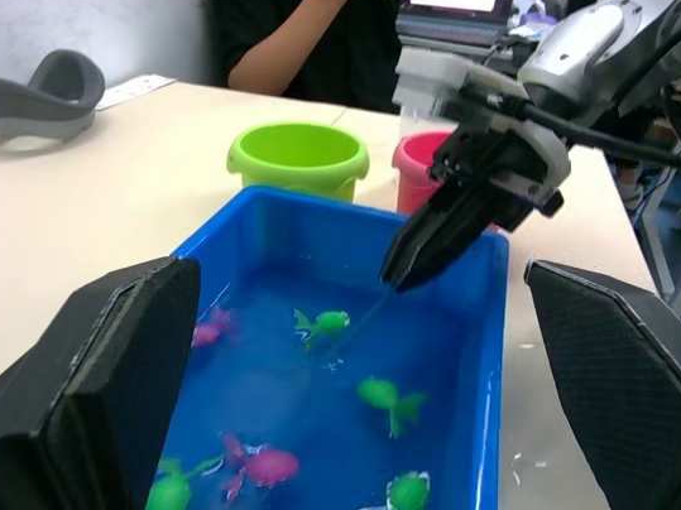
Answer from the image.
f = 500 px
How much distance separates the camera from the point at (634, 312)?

about 0.070 meters

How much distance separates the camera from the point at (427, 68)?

about 0.231 meters

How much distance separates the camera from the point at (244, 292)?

about 0.361 meters

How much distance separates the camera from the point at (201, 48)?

about 0.906 meters

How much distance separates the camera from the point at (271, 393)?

about 0.290 meters

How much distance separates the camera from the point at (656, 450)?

about 0.063 meters

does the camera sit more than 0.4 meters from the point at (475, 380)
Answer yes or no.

no

